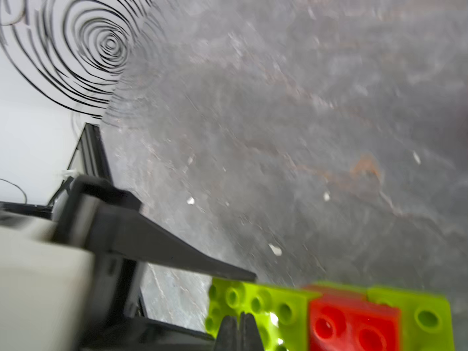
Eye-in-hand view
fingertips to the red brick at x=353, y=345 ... 45 millimeters
